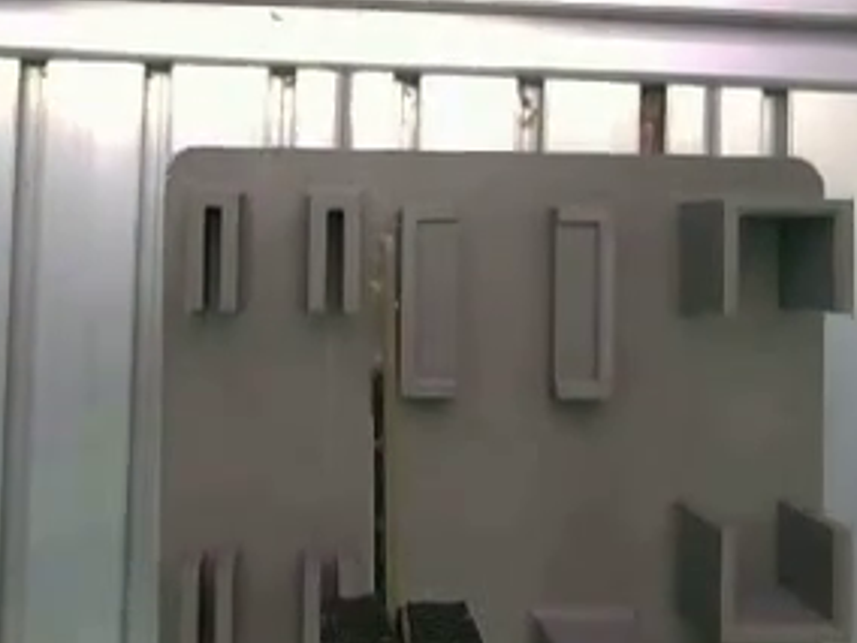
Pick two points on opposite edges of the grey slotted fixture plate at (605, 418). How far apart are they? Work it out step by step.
Physical size ~ 20.6 cm
Edge pixels: (164, 450), (822, 456)
Size in the image = sqrt((822 - 164)**2 + (456 - 450)**2) = 658 px
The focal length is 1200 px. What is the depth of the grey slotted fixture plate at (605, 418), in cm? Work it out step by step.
Distance = focal length * physical size / size in the image = 1200 * 20.6 / 658 = 37.6 cm
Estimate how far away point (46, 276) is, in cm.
37.9
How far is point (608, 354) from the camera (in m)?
0.363
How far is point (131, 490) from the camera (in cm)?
37.7
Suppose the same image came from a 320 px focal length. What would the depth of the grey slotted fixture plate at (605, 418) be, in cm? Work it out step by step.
Distance = focal length * physical size / size in the image = 320 * 20.6 / 658 = 10.0 cm
